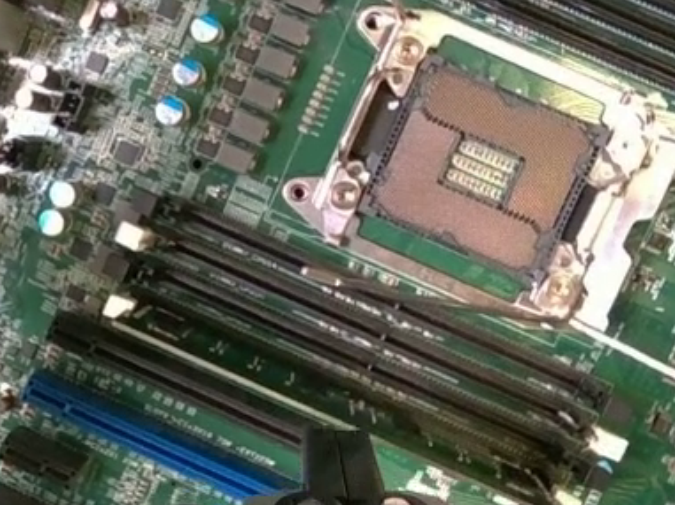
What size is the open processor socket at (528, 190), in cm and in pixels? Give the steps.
Physical size: about 8.6 cm
Opposite edges: (351, 113), (628, 233)
Size in pixels = sqrt((628 - 351)^2 + (233 - 113)^2) = 302 px
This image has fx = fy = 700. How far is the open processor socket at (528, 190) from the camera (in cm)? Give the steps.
Distance = focal length * physical size / size in pixels = 700 * 8.6 / 302 = 19.9 cm
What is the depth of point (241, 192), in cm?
21.5
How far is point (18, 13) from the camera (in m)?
0.206
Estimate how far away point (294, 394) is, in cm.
20.3
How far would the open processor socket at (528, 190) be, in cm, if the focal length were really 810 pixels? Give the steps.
Distance = focal length * physical size / size in pixels = 810 * 8.6 / 302 = 23.1 cm
